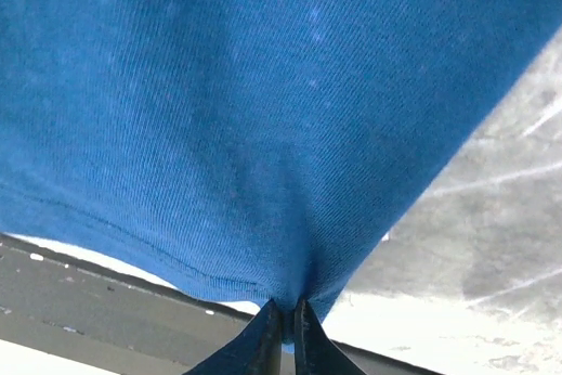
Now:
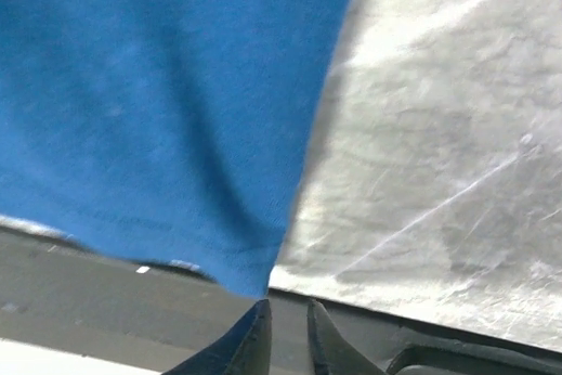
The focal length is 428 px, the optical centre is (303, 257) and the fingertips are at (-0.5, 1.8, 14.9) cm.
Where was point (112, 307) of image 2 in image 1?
[169, 338]
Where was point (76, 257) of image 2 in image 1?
[151, 294]
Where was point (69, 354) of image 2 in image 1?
[109, 372]
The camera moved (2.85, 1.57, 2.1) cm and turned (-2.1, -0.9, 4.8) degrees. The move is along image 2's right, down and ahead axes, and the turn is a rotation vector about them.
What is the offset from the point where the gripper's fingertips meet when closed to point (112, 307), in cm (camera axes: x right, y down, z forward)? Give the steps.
Match in image 1: (169, 338)
Lens distortion: small
Without the rotation = (169, 338) rotated by (2.1, 0.9, -4.8) degrees = (184, 332)
Disparity in x = 184 − 112 = 72 px
Pixels from centre = 184 − 303 = -119 px
Depth = (focal length × move right − pixels from centre × move ahead) / disparity = (428 × 2.85 − (-119) × 2.1) / 72 = (1219.8 − (-249.9)) / 72 = 1469.7 / 72 = 20.4 cm
Right of the camera = (x − centre x) × depth / focal length = (112 − 303) × 20.4 / 428 = -9.1 cm
Down from the camera = (y − centre y) × depth / focal length = (307 − 257) × 20.4 / 428 = 2.4 cm
Offset = (right, down, depth) − fingertips = (-9.1, 2.4, 20.4) − (-0.5, 1.8, 14.9) = (-8.6, 0.6, 5.5) cm
If I closed now, would that point be between the fingertips? no
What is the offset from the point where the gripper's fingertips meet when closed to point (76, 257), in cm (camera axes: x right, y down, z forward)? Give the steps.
Match in image 1: (151, 294)
Lens distortion: small
Without the rotation = (151, 294) rotated by (2.1, 0.9, -4.8) degrees = (162, 290)
Disparity in x = 162 − 76 = 86 px
Pixels from centre = 162 − 303 = -141 px
Depth = (focal length × move right − pixels from centre × move ahead) / disparity = (428 × 2.85 − (-141) × 2.1) / 86 = (1219.8 − (-296.1)) / 86 = 1515.9 / 86 = 17.6 cm
Right of the camera = (x − centre x) × depth / focal length = (76 − 303) × 17.6 / 428 = -9.3 cm
Down from the camera = (y − centre y) × depth / focal length = (257 − 257) × 17.6 / 428 = 0.0 cm
Offset = (right, down, depth) − fingertips = (-9.3, 0.0, 17.6) − (-0.5, 1.8, 14.9) = (-8.8, -1.8, 2.7) cm
If I closed now, would that point be between the fingertips? no
